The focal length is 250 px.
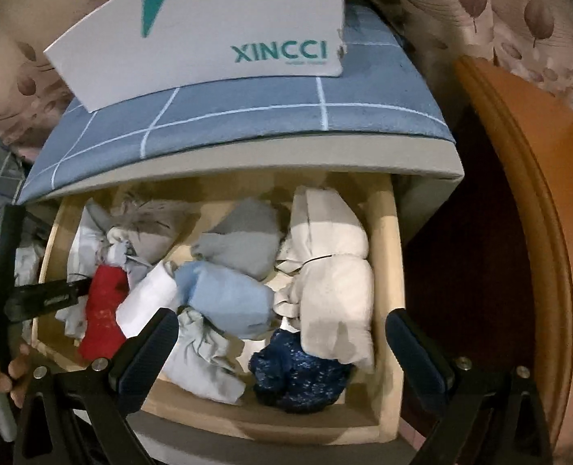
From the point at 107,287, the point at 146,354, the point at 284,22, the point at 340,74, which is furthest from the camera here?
the point at 107,287

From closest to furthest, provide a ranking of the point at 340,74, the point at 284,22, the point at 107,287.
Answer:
the point at 284,22 < the point at 340,74 < the point at 107,287

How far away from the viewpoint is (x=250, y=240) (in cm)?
23.3

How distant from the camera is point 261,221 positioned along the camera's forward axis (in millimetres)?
240

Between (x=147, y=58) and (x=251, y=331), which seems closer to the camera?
(x=147, y=58)

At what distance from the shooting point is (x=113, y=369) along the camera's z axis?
58 mm

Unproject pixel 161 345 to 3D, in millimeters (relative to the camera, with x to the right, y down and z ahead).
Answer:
(-51, 46, 85)

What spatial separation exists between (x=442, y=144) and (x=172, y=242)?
0.28 metres

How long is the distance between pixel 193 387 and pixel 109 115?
260mm

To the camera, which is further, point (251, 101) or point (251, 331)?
point (251, 331)

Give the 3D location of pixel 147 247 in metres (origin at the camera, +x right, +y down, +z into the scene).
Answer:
(-0.154, 0.017, 0.249)

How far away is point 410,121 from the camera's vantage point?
0.14 metres

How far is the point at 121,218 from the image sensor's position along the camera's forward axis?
0.25 meters

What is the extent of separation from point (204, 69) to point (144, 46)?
0.06m

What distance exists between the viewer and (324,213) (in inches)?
8.27

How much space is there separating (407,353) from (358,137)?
0.397 ft

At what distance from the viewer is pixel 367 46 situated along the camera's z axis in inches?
7.53

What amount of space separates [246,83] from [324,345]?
0.693ft

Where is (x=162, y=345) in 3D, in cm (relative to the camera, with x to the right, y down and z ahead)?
(-5.1, 4.6, 8.6)

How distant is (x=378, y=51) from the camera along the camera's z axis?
186 millimetres

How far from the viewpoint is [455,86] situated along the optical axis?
0.28m

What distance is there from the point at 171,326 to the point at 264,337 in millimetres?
152

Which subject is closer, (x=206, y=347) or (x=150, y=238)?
(x=206, y=347)
